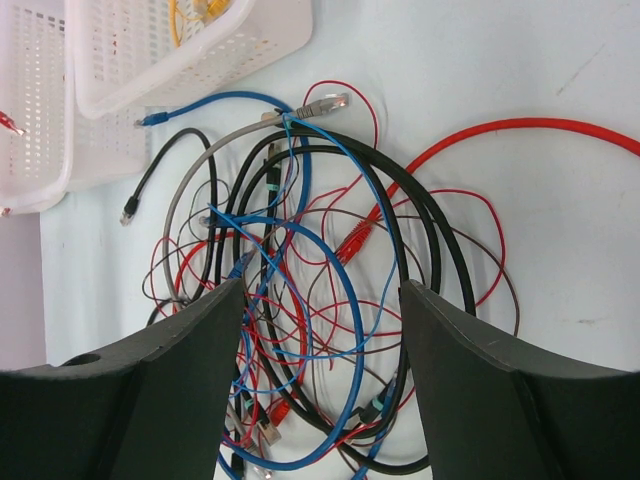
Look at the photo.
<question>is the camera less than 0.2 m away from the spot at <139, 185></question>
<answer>No</answer>
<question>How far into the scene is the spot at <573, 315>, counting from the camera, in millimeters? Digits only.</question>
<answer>222</answer>
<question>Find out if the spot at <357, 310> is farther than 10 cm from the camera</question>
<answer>Yes</answer>
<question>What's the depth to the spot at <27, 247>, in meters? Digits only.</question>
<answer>0.736</answer>
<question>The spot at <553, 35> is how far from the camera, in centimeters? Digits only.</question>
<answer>22.9</answer>
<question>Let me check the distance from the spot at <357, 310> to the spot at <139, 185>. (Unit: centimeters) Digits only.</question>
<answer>35.6</answer>
